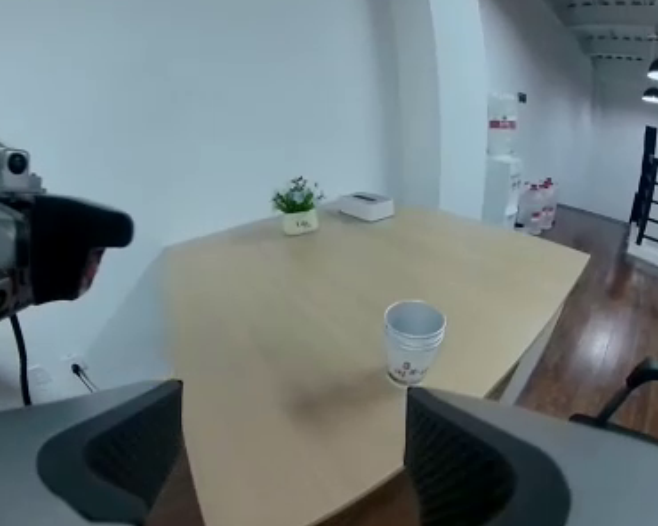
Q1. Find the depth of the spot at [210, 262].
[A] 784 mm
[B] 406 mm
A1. A

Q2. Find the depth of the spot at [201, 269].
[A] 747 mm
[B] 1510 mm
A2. A

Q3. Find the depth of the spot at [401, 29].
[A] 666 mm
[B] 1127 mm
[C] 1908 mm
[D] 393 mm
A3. B

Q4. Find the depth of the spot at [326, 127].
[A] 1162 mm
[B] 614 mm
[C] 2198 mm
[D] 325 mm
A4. A

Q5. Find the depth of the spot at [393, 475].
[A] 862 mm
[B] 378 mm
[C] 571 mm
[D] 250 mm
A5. D

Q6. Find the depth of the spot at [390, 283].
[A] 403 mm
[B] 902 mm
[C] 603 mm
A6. C

